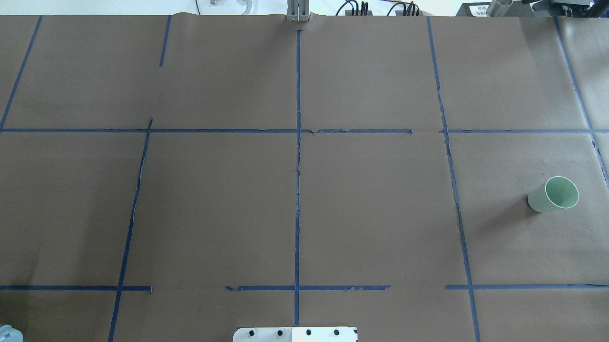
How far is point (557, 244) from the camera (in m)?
0.793
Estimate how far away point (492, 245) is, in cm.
79.4
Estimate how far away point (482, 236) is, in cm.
79.8
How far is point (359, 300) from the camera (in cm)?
74.8
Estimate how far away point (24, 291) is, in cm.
74.2
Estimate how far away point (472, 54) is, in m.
0.988
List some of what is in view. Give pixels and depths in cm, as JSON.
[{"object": "metal cup", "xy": [497, 8], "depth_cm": 107.4}, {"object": "grey aluminium frame post", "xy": [297, 10], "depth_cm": 99.4}]
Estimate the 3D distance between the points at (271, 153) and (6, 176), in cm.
67.0
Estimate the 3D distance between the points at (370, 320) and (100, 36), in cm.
109.2
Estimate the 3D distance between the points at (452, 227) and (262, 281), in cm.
47.2
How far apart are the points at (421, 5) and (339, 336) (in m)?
1.093
